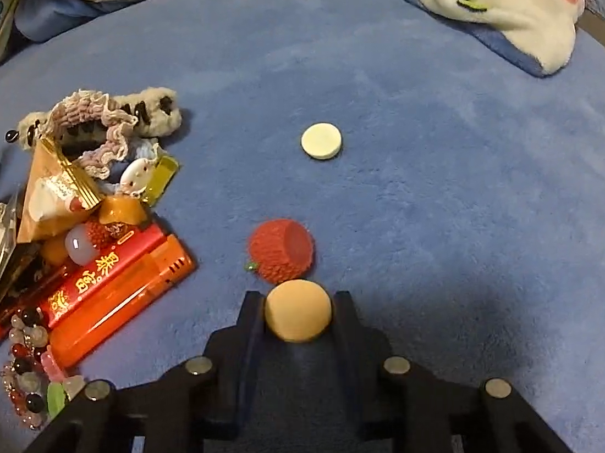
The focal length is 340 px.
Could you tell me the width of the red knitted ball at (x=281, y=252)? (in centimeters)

2.6 centimeters.

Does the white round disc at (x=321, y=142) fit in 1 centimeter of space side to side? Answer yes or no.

No.

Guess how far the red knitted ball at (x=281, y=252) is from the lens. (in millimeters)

122 millimeters.

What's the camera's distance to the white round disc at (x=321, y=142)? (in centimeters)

15.8 centimeters.

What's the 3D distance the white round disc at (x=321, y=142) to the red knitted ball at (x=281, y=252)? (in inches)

2.5 inches.

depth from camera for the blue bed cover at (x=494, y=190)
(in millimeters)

136 millimeters.

